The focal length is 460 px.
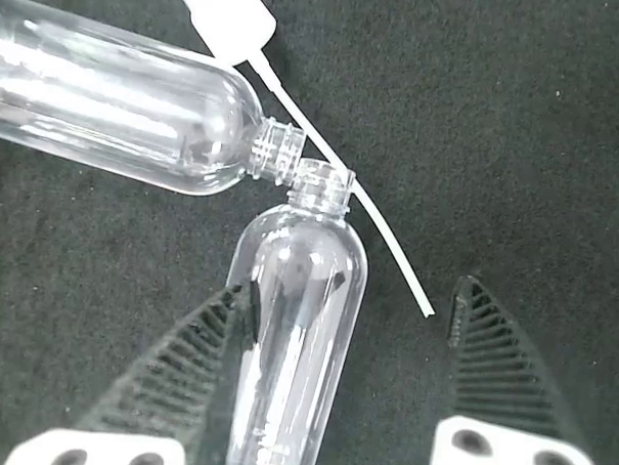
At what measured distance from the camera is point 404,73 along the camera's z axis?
6.89 inches

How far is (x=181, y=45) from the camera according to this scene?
0.557 ft

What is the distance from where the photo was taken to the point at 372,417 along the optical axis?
0.564 feet

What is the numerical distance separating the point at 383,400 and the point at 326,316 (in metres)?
0.06

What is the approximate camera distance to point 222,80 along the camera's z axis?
0.14 meters

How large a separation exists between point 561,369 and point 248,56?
16.0cm

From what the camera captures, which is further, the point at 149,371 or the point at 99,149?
the point at 99,149

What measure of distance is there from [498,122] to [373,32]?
0.06 m

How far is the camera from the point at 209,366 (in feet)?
0.33

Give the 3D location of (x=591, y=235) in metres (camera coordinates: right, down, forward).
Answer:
(0.106, 0.001, 0.176)

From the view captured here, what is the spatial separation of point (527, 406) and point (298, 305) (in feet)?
0.20

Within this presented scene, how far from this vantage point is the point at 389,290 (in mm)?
173

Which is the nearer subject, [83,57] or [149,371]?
[149,371]

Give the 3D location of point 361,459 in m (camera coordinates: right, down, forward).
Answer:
(0.019, 0.083, 0.171)

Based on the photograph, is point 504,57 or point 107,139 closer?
point 107,139

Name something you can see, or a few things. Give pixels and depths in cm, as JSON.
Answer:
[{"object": "uncapped bottle", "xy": [292, 300], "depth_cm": 12.7}]

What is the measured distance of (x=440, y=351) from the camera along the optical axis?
17.3cm

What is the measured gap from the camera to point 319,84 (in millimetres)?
174
